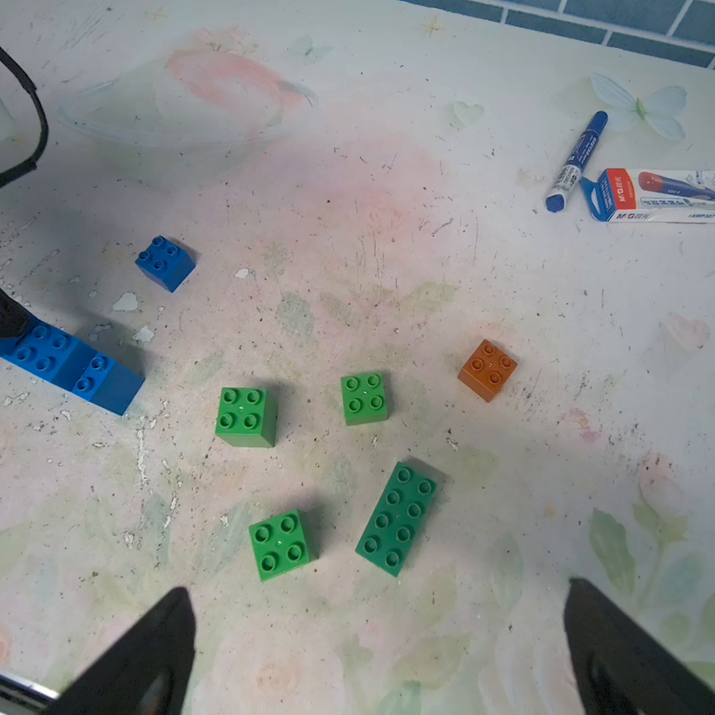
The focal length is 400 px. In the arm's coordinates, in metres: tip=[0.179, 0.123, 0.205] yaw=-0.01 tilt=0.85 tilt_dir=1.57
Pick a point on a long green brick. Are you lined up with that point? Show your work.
Long green brick: at (406, 500)
Going straight down, the gripper lands at: (374, 564)
Gap right in the image ≈ 0.021 m
Gap up in the image ≈ 0.037 m
Image right, in the arm's axes = (cos(yaw), sin(yaw)) = (cos(-0.01), sin(-0.01)) = (1.000, -0.010)
Image up, in the arm's axes = (-sin(yaw), cos(yaw)) = (0.010, 1.000)
Move = gap right · image right + gap up · image up = 0.021 · (1.000, -0.010) + 0.037 · (0.010, 1.000) = (0.021, 0.037) m
Target = tip + move = (0.179, 0.123) + (0.021, 0.037) = (0.200, 0.160) m
Length of the move = √(0.021² + 0.037²) = 0.043 m
Lined up (within 0.02 m)? 0.043 ≥ 0.02, so no
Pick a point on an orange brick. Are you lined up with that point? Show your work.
Orange brick: at (489, 366)
Going straight down, the gripper lands at: (374, 564)
Gap right in the image ≈ 0.087 m
Gap up in the image ≈ 0.129 m
Image right, in the arm's axes = (cos(yaw), sin(yaw)) = (cos(-0.01), sin(-0.01)) = (1.000, -0.010)
Image up, in the arm's axes = (-sin(yaw), cos(yaw)) = (0.010, 1.000)
Move = gap right · image right + gap up · image up = 0.087 · (1.000, -0.010) + 0.129 · (0.010, 1.000) = (0.088, 0.128) m
Target = tip + move = (0.179, 0.123) + (0.088, 0.128) = (0.267, 0.251) m
Length of the move = √(0.088² + 0.128²) = 0.155 m
Lined up (within 0.02 m)? 0.155 ≥ 0.02, so no
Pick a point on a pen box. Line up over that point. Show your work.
Pen box: at (632, 195)
Going straight down, the gripper lands at: (374, 564)
Gap right in the image ≈ 0.234 m
Gap up in the image ≈ 0.288 m
Image right, in the arm's axes = (cos(yaw), sin(yaw)) = (cos(-0.01), sin(-0.01)) = (1.000, -0.010)
Image up, in the arm's axes = (-sin(yaw), cos(yaw)) = (0.010, 1.000)
Move = gap right · image right + gap up · image up = 0.234 · (1.000, -0.010) + 0.288 · (0.010, 1.000) = (0.237, 0.286) m
Target = tip + move = (0.179, 0.123) + (0.237, 0.286) = (0.416, 0.409) m
Length of the move = √(0.237² + 0.286²) = 0.371 m
Lined up to begin with (within 0.02 m)? 0.371 ≥ 0.02, so no
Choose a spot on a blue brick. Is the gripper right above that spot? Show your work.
Blue brick: at (163, 261)
Going straight down, the gripper lands at: (374, 564)
Gap right in the image ≈ -0.176 m
Gap up in the image ≈ 0.211 m
Image right, in the arm's axes = (cos(yaw), sin(yaw)) = (cos(-0.01), sin(-0.01)) = (1.000, -0.010)
Image up, in the arm's axes = (-sin(yaw), cos(yaw)) = (0.010, 1.000)
Move = gap right · image right + gap up · image up = -0.176 · (1.000, -0.010) + 0.211 · (0.010, 1.000) = (-0.174, 0.213) m
Target = tip + move = (0.179, 0.123) + (-0.174, 0.213) = (0.005, 0.336) m
Length of the move = √((-0.174)² + 0.213²) = 0.275 m
Lined up (within 0.02 m)? 0.275 ≥ 0.02, so no
